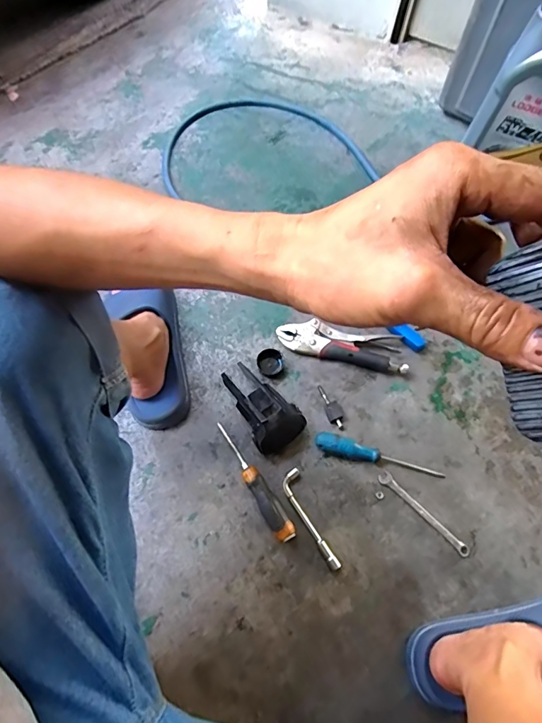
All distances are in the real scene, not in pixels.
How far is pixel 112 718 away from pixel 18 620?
0.309ft

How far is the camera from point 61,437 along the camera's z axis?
26.1 cm

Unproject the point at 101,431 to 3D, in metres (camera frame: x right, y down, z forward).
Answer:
(-0.119, 0.049, 0.304)

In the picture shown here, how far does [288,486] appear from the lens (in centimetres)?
63.5

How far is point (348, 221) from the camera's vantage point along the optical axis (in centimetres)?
18.6

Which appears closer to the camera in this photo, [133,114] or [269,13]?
[133,114]

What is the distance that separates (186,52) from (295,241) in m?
1.20

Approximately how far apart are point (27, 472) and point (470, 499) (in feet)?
1.98

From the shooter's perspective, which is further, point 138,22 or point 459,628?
point 138,22

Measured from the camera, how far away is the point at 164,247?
22.4cm

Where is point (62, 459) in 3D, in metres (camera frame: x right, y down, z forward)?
(-0.124, 0.058, 0.259)

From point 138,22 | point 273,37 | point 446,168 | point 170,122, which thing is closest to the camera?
point 446,168

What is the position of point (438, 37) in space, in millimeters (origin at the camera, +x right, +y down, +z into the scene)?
(384, -744, 999)

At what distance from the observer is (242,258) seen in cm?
20.4

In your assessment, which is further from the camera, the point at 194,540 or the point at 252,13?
the point at 252,13

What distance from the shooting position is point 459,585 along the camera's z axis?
598 millimetres

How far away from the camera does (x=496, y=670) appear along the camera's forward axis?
0.45 m

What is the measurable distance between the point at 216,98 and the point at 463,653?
1134 millimetres

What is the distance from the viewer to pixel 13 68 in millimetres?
1119

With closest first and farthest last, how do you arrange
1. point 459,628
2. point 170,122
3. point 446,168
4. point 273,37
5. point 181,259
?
point 446,168
point 181,259
point 459,628
point 170,122
point 273,37

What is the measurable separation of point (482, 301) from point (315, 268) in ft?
0.23

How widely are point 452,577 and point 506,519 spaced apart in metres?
0.12

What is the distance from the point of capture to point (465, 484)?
0.65 metres
